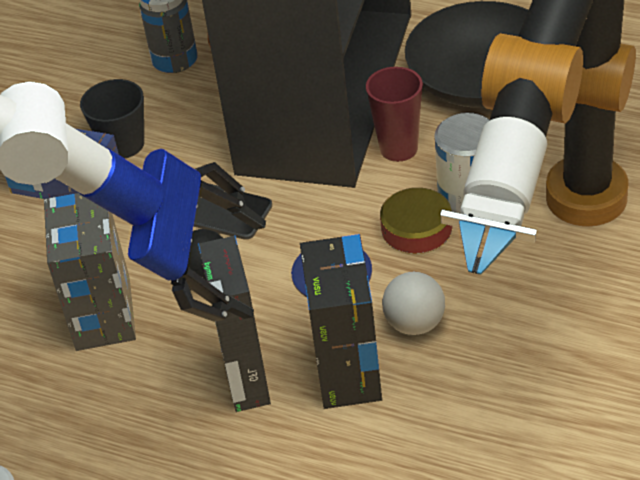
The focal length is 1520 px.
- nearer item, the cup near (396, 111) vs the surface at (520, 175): surface at (520, 175)
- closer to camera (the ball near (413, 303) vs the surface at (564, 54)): surface at (564, 54)
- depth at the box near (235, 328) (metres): 1.56
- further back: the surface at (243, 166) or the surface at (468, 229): surface at (243, 166)
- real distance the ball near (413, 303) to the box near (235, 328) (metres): 0.21
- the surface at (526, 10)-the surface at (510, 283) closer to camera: surface at (510, 283)
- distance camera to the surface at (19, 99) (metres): 1.21
